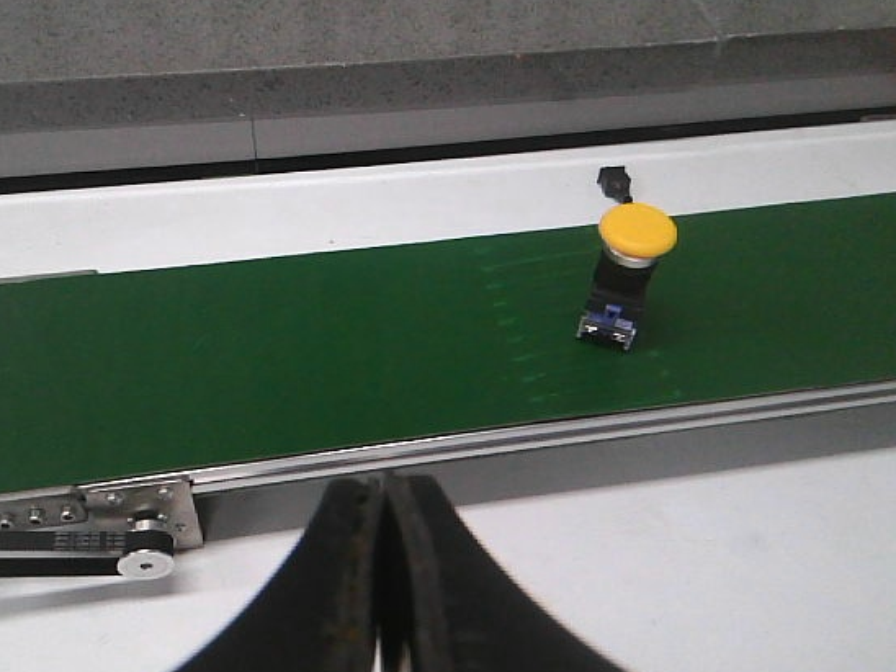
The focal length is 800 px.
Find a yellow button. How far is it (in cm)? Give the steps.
Pixel: (635, 228)
Edges: (599, 230), (676, 230)
Apparent size = 676 - 599 = 77 px
True size ≈ 3.7 cm
Distance from the camera = focal length · true size / apparent size = 800 · 3.7 / 77 = 38.4 cm
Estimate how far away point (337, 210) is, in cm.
63.1
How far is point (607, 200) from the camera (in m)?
0.643
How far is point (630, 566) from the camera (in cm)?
43.1
